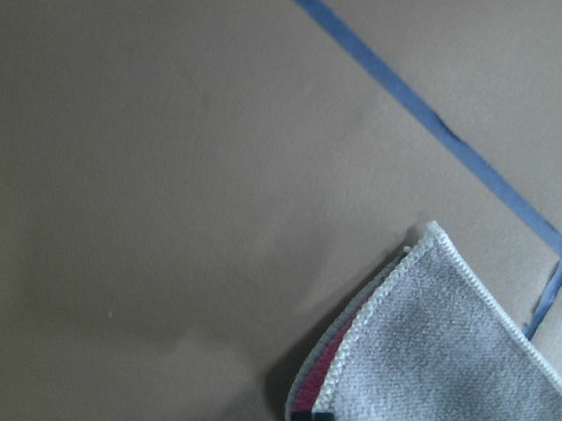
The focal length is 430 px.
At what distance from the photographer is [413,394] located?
0.201m

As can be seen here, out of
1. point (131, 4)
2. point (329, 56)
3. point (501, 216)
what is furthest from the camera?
point (501, 216)

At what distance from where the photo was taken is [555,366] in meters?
0.226

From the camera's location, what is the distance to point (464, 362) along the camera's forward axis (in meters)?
0.208

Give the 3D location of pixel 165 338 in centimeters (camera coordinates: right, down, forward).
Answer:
(-4.6, 5.2, 17.2)

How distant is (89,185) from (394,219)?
0.133 m

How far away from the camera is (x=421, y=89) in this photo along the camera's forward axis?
20.4 cm

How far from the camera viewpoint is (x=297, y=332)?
0.615 ft

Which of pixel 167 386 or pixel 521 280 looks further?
pixel 521 280

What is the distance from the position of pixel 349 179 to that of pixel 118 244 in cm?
10.2

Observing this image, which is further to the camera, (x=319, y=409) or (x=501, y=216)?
(x=501, y=216)

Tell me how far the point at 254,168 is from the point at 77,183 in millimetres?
70

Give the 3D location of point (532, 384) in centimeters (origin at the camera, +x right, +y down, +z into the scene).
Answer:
(13.0, 9.0, 22.0)

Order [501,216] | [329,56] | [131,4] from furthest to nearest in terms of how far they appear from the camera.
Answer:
[501,216], [329,56], [131,4]

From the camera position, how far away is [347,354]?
18.7 centimetres

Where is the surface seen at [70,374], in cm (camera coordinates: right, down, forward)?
(-8.0, 6.2, 16.2)

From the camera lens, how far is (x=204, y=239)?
0.177 m

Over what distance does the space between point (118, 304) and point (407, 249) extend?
0.129 meters

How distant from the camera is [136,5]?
0.554 feet

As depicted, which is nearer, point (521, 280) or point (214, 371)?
point (214, 371)

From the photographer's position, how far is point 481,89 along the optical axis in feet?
0.701

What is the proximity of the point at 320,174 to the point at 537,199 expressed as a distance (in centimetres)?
12.1

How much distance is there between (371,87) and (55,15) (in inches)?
5.24
